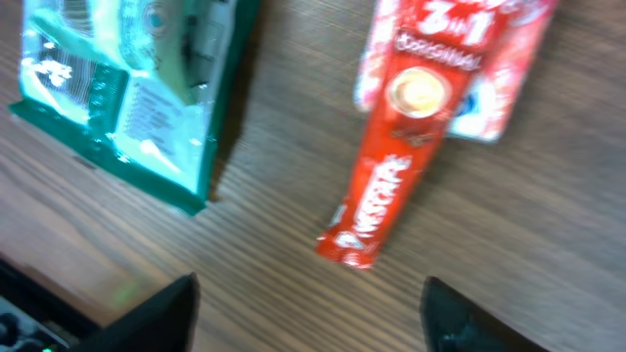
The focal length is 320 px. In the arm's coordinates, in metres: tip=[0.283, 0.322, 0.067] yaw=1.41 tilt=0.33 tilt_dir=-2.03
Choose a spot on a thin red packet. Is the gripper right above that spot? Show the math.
Thin red packet: at (448, 33)
Spot straight below the gripper: (350, 210)
Gap right in the picture ≈ 0.032 m
Gap up in the picture ≈ 0.074 m
Picture right, in the arm's axes = (cos(yaw), sin(yaw)) = (cos(1.41), sin(1.41)) = (0.160, 0.987)
Picture up, in the arm's axes = (-sin(yaw), cos(yaw)) = (-0.987, 0.160)
Move = gap right × picture right + gap up × picture up = 0.032 × (0.160, 0.987) + 0.074 × (-0.987, 0.160) = (-0.068, 0.043) m
Goal = tip + move = (0.283, 0.322) + (-0.068, 0.043) = (0.215, 0.365) m
Distance to move = √((-0.068)² + 0.043²) = 0.080 m
Lined up (within 0.02 m)? 0.080 ≥ 0.02, so no
